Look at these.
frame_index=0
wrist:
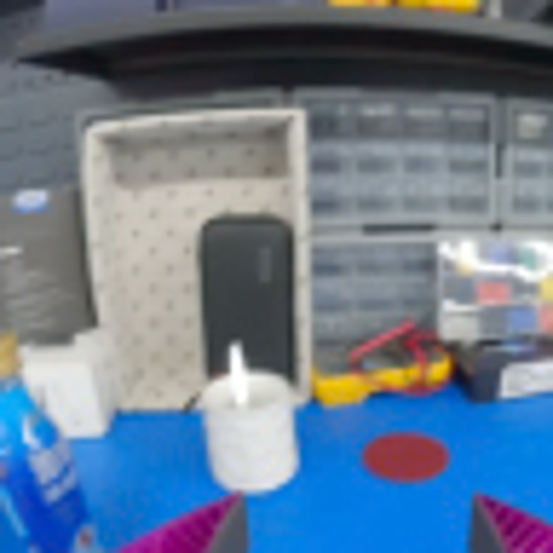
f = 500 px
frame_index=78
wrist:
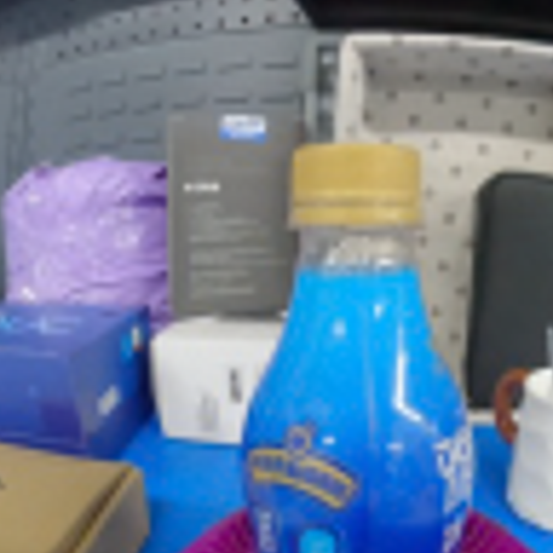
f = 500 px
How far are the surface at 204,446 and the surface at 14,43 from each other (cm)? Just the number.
83.6
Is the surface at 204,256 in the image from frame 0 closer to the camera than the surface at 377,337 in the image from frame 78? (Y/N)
N
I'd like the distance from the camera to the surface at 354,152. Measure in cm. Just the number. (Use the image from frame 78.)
9.8
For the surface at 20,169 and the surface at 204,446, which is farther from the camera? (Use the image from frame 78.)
surface at 20,169
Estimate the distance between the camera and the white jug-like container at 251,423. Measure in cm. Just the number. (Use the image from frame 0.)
42.5
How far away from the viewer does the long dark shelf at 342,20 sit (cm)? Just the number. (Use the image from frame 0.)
45.9
